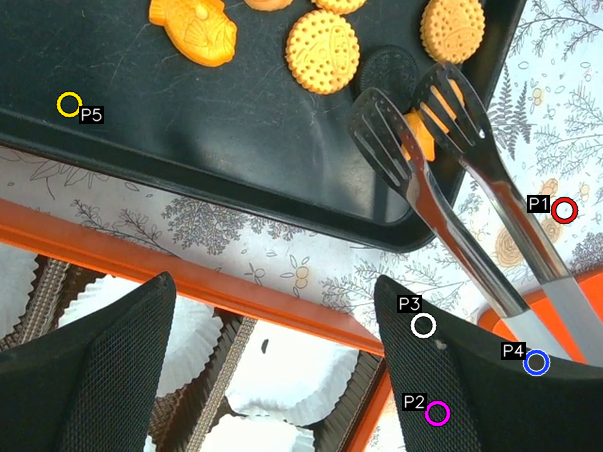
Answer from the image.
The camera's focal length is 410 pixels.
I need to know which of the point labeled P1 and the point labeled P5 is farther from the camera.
The point labeled P1.
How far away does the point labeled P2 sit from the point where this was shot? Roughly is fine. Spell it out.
Four inches.
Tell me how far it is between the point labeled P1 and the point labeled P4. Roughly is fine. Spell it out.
Fourteen inches.
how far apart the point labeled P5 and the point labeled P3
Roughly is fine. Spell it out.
Eight inches.
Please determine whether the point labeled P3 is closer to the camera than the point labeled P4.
No.
